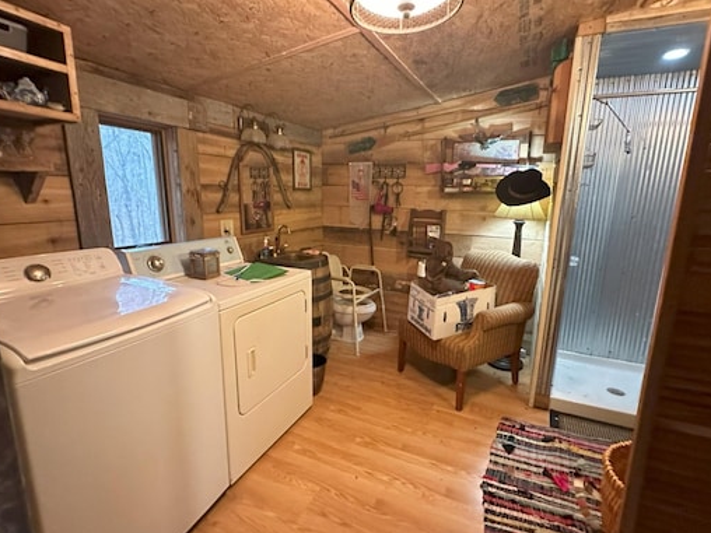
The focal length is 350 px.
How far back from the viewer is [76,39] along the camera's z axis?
1489 mm

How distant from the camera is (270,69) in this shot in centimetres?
204

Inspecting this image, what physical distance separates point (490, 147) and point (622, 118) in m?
0.84

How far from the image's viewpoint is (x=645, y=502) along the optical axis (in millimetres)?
666

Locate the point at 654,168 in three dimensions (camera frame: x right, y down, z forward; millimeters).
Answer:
(1938, -631, 2218)

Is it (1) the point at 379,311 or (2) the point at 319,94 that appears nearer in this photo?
(2) the point at 319,94

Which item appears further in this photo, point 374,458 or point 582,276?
point 582,276

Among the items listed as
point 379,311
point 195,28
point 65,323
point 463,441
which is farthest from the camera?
point 379,311

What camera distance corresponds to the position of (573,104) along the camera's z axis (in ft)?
5.99

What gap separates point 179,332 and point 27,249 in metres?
0.87

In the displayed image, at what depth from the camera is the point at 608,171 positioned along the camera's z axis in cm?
235

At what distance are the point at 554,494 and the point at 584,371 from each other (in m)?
1.15

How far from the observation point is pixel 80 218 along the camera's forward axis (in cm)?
167

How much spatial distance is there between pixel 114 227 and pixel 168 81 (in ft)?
2.85

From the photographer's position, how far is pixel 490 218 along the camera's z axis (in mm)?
2879

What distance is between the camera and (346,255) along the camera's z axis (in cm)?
363

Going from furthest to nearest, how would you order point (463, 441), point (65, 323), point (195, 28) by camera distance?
point (463, 441) > point (195, 28) > point (65, 323)

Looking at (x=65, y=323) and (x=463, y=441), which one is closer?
(x=65, y=323)

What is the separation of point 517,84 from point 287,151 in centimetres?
191

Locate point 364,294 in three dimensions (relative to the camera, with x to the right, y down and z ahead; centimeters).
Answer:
(9, 26, 313)

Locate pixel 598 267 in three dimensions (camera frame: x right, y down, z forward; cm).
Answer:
(175, 1, 246)

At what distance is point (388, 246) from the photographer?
340 cm

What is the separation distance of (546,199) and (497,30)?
114 cm
